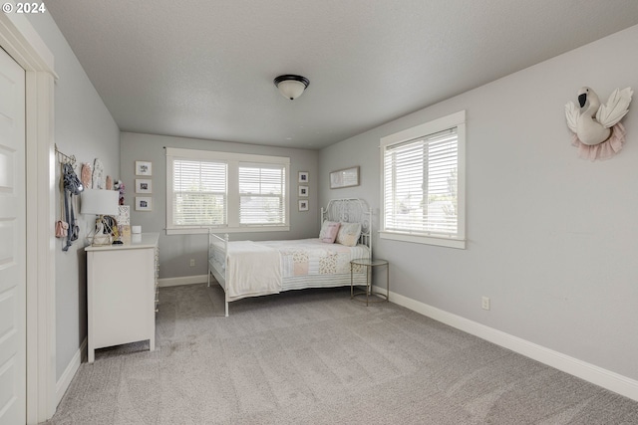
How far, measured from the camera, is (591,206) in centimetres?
228

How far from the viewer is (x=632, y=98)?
2078mm

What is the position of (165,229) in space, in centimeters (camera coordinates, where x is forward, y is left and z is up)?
(503, 239, -26)

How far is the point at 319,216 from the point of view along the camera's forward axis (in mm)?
6121

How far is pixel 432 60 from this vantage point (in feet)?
8.21

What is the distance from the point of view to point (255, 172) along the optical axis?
564 cm

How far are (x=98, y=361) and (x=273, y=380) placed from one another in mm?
1433

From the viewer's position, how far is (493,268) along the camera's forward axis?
2.93 metres

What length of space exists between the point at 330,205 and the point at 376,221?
1.32 metres

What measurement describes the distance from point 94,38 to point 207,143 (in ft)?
10.1

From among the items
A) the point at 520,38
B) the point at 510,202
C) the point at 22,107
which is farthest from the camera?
the point at 510,202

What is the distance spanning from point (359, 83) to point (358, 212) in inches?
90.8

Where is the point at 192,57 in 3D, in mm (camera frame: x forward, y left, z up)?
(2463, 964, 1189)

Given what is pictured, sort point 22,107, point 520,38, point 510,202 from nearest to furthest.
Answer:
1. point 22,107
2. point 520,38
3. point 510,202

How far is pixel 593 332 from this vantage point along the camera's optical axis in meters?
2.27

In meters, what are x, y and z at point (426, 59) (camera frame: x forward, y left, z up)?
(2.48, -0.83, 1.18)

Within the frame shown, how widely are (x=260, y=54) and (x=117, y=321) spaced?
7.82ft

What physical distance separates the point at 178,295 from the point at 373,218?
2930mm

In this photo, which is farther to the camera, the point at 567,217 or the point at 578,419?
the point at 567,217

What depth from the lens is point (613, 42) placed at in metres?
2.15

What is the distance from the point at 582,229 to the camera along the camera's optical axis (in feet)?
7.64

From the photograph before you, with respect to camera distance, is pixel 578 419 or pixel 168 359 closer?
pixel 578 419
